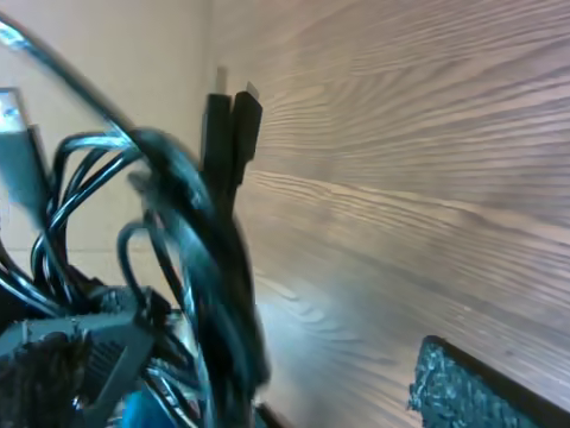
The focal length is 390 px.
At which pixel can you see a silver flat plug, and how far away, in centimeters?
(0, 114), 10.4 centimeters

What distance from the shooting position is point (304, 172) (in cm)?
52.9

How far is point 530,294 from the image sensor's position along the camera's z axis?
0.288 meters

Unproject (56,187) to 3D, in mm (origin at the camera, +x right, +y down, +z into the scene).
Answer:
(-76, -9, 122)

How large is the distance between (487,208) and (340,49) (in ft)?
0.875

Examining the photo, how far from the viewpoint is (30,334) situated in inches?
6.21

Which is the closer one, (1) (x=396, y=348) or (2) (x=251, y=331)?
(2) (x=251, y=331)

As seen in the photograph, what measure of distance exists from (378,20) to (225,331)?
0.415 m

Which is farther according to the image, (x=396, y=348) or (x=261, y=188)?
(x=261, y=188)

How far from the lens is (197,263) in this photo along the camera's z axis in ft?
0.312

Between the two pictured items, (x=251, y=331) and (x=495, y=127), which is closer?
(x=251, y=331)

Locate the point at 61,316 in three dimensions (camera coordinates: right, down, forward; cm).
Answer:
(-10.8, 5.0, 17.7)

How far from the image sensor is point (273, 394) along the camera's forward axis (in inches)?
23.11

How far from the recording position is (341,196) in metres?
0.465

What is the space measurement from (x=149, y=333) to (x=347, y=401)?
14.10 inches

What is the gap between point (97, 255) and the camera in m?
0.878

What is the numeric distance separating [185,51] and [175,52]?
24 millimetres

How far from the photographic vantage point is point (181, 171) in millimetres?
100
